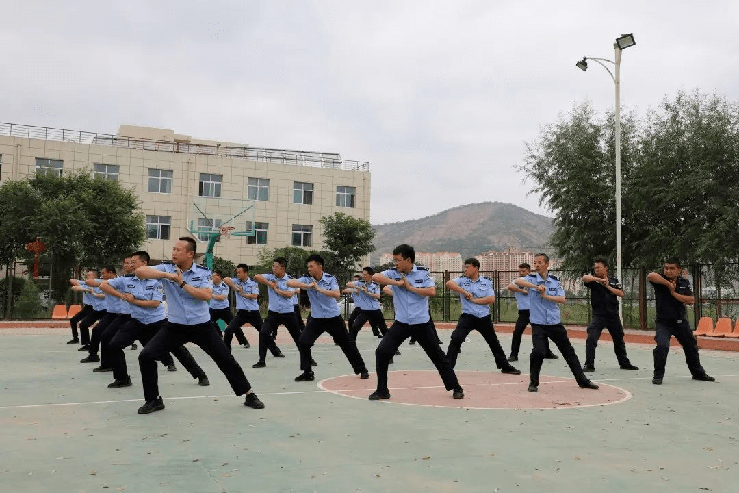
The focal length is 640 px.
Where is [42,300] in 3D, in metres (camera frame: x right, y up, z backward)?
(-11.81, -1.97, -23.25)

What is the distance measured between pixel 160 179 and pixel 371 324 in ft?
108

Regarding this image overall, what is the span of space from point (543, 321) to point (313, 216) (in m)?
39.1

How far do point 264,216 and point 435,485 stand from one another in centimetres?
4257

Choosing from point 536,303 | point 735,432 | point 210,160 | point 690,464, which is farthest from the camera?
point 210,160

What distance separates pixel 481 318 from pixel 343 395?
337 cm

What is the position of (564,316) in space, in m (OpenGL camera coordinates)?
(7.01, -2.52, -23.08)

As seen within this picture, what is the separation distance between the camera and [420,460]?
17.2ft

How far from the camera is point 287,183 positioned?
47.0 m

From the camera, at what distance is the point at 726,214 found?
69.5 feet

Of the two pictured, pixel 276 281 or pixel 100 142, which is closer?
pixel 276 281

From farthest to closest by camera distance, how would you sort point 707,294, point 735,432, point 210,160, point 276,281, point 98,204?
point 210,160, point 98,204, point 707,294, point 276,281, point 735,432

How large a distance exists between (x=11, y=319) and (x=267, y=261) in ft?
66.9

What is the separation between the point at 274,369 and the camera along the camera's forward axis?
37.2ft

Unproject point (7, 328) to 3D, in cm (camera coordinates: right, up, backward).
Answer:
(-1185, -268, -2108)

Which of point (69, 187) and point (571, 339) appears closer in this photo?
point (571, 339)

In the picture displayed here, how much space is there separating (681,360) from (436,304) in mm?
13307

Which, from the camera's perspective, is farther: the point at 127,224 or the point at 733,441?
the point at 127,224

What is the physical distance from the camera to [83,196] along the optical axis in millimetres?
31750

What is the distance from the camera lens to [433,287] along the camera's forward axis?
320 inches

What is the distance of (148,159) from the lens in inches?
1729

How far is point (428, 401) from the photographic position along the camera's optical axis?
8.08 m

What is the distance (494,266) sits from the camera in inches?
1072
